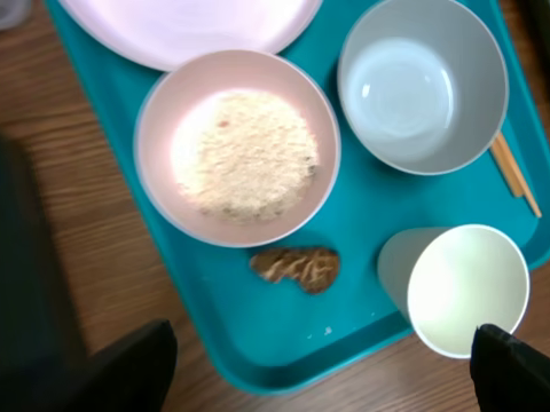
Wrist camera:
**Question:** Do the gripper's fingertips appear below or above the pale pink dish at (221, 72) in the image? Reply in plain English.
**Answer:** In the image, the gripper's fingertips are below the pale pink dish at (221, 72).

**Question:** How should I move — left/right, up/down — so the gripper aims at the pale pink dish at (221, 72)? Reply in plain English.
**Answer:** 66 mm to the left and 45 mm up in the gripper frame.

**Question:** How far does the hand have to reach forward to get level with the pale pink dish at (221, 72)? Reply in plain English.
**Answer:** About 182 mm along the axis.

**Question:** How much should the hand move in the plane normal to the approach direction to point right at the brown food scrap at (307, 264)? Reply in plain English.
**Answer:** Aligning the claw with the brown food scrap at (307, 264) in the gripper frame takes 11 mm to the left and 74 mm down.

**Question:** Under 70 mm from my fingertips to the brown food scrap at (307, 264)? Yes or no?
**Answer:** no

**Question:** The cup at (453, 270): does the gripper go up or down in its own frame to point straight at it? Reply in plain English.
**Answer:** In the tool frame, the vertical direction toward the cup at (453, 270) is down.

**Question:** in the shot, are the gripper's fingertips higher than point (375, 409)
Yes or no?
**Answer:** Yes.

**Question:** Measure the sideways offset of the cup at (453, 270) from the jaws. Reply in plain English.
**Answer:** Just about 86 mm to the right.

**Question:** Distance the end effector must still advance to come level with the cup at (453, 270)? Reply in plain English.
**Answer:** About 134 mm along the axis.

